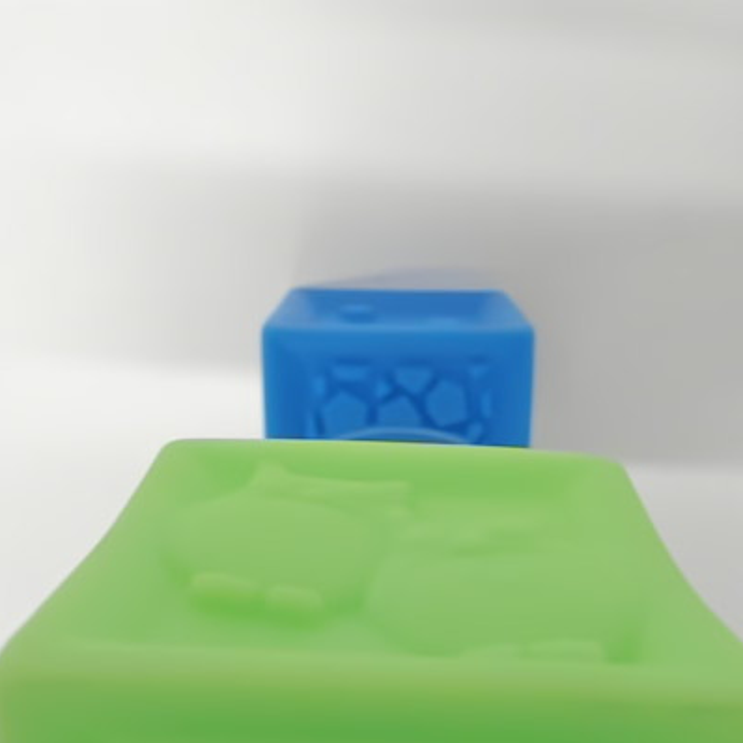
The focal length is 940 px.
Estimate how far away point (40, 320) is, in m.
0.235
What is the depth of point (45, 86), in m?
0.219
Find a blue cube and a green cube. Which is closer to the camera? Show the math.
Blue cube: pixel (387, 364), depth ≈ 18.5 cm
Green cube: pixel (557, 708), depth ≈ 6.9 cm
Comparison: 6.9 < 18.5
Closer to the camera: green cube
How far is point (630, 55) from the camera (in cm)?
21.6
